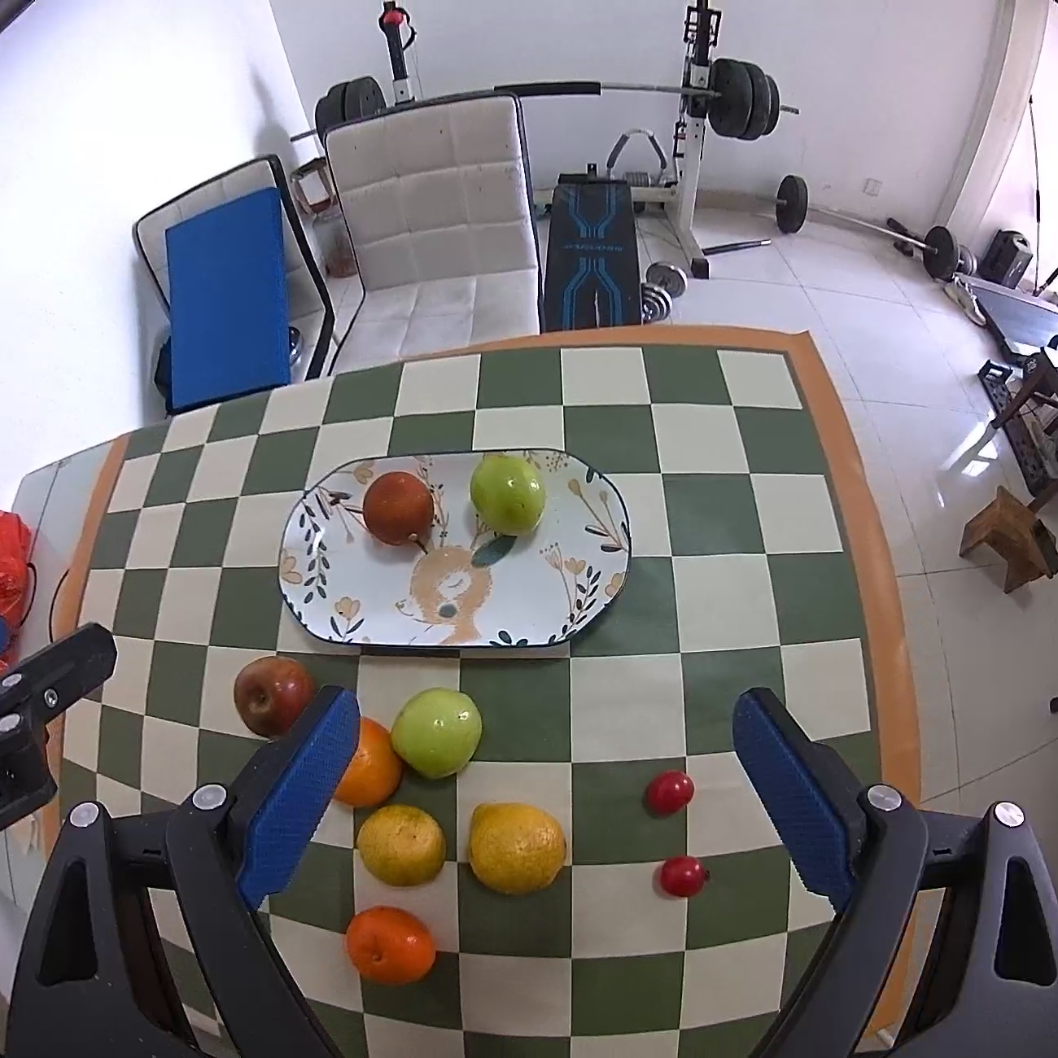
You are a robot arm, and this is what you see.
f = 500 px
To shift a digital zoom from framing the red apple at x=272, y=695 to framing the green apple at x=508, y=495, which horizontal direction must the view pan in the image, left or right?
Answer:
right
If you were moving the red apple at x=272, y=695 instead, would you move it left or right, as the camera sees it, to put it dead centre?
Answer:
right
